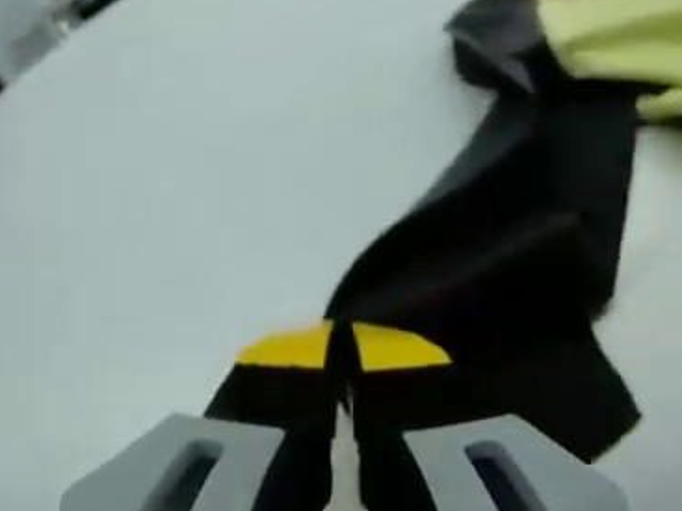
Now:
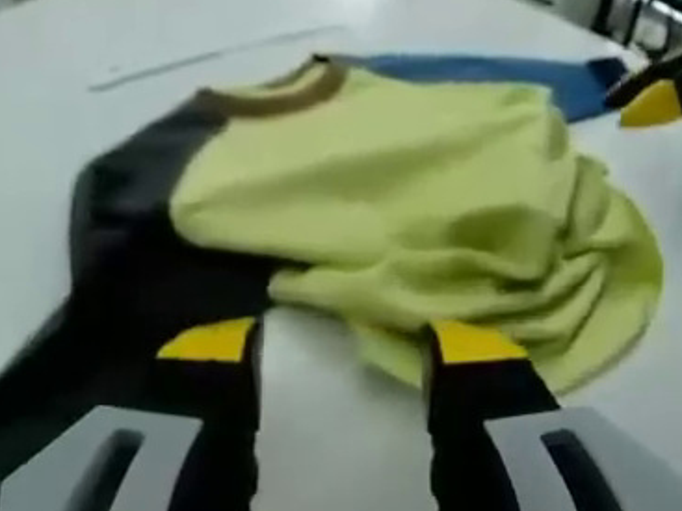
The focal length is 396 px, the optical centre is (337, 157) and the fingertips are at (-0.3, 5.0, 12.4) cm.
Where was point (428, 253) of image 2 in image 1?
out of view
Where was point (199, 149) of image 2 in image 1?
[538, 13]
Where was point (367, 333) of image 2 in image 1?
out of view
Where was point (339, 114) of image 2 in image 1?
out of view
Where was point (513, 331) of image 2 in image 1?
out of view
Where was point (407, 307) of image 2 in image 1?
out of view
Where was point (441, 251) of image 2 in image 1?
out of view
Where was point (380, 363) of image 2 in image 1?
out of view
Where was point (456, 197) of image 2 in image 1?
out of view
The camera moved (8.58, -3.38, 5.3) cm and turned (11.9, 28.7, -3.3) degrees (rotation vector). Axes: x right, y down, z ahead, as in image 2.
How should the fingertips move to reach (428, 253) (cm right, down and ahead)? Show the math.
Match in image 1: out of view, so can't triangulate
Estimated depth ≈ 14.7 cm
Right of the camera ≈ 3.5 cm
Down from the camera ≈ 3.7 cm
Offset = (right, down, depth) - fingertips = (3.5, 3.7, 14.7) - (-0.3, 5.0, 12.4) = (3.8, -1.3, 2.3) cm
If I closed now, would that point be between the fingertips? no
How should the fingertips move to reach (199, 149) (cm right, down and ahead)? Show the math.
Match in image 1: (538, 13)
Lens distortion: too large to triangulate
Estimated depth ≈ 22.6 cm
Right of the camera ≈ -8.2 cm
Down from the camera ≈ -0.5 cm
Offset = (right, down, depth) - fingertips = (-8.2, -0.5, 22.6) - (-0.3, 5.0, 12.4) = (-7.9, -5.5, 10.2) cm
If I closed now, would that point be between the fingertips? no
